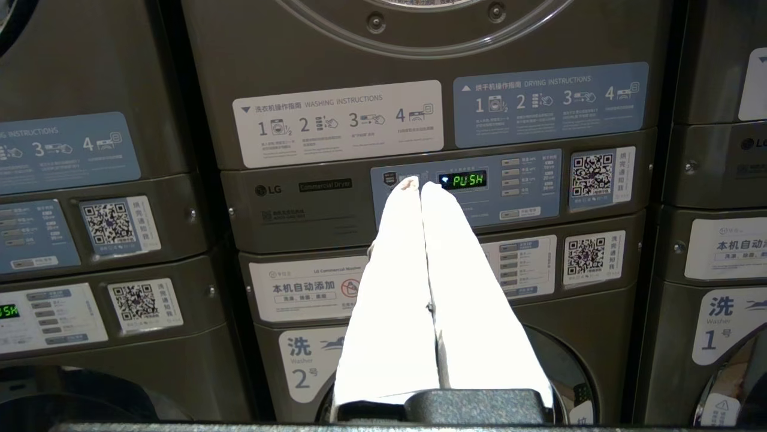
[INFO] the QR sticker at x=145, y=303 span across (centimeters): 9.3
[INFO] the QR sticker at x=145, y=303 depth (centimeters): 61.6
